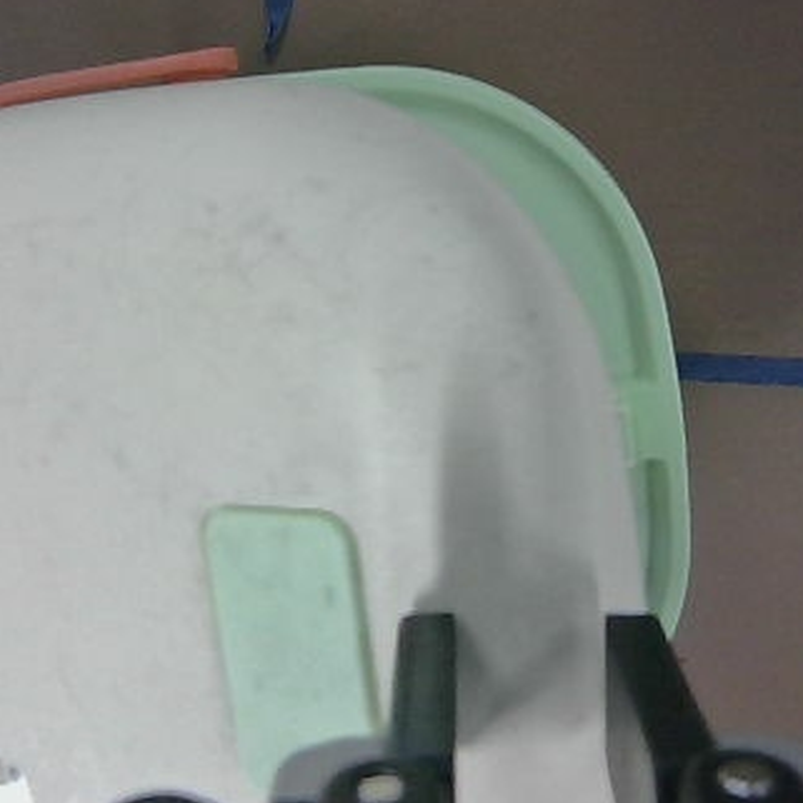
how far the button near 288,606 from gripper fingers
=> 3.8 centimeters
